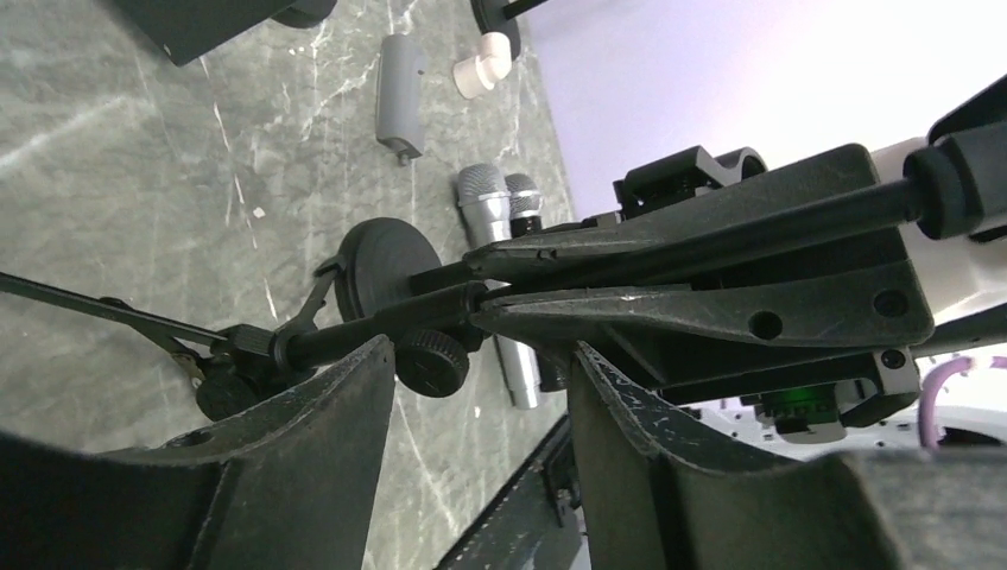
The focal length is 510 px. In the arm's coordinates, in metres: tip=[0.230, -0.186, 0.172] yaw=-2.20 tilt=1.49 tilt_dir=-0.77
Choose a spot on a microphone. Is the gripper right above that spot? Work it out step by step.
Microphone: pixel (483, 196)
Where the gripper would land: (481, 348)
Gap right in the image ≈ 0.184 m
Gap up in the image ≈ 0.242 m
Image right, in the arm's axes = (cos(yaw), sin(yaw)) = (cos(-2.20), sin(-2.20)) = (-0.589, -0.808)
Image up, in the arm's axes = (-sin(yaw), cos(yaw)) = (0.808, -0.589)
Move = gap right · image right + gap up · image up = 0.184 · (-0.589, -0.808) + 0.242 · (0.808, -0.589) = (0.087, -0.291) m
New position = tip + move = (0.230, -0.186) + (0.087, -0.291) = (0.317, -0.477) m
Length of the move = √(0.087² + (-0.291)²) = 0.304 m
Lined up (within 0.02 m)? 0.304 ≥ 0.02, so no
